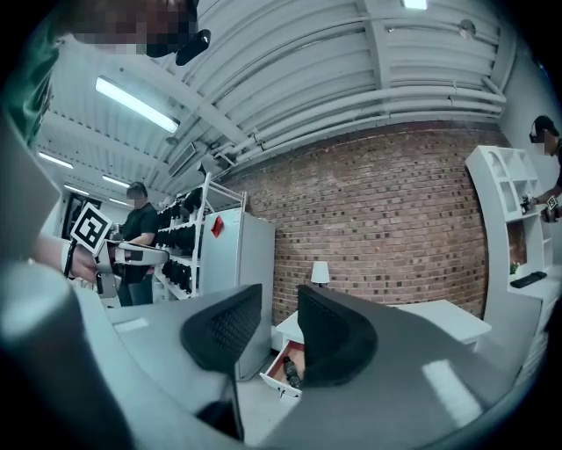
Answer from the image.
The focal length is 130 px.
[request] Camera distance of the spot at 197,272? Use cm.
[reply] ~112.2 cm
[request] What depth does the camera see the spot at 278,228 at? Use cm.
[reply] ~149.6 cm
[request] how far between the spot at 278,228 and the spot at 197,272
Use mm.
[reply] ~965 mm
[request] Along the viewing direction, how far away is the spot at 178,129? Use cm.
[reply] ~154.7 cm
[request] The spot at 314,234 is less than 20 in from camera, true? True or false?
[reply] False
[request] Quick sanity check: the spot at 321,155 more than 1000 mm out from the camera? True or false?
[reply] True
